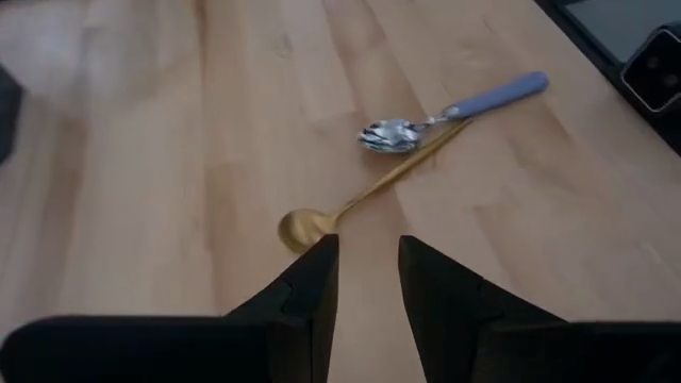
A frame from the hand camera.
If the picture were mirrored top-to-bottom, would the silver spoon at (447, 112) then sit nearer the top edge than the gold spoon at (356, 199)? No.
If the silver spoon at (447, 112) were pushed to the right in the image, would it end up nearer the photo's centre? No.
